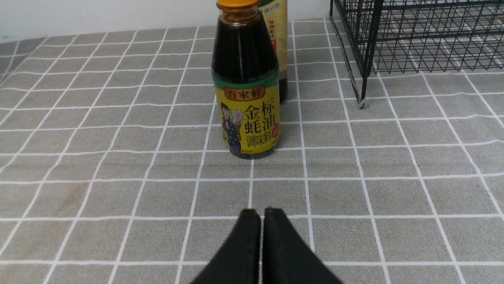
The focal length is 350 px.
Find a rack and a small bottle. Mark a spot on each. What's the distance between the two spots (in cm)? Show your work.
Rack: pixel (417, 36), depth ≈ 46.1 cm
Small bottle: pixel (245, 69), depth ≈ 26.3 cm
Gap in the image plane ≈ 23.3 cm
Depth gap = 46.1 - 26.3 = 19.8 cm
Distance = √(gap in the image plane² + depth gap²) = √(23.3² + 19.8²) = 30.6 cm
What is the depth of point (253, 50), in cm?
25.8
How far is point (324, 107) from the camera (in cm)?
37.4
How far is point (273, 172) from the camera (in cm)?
30.9
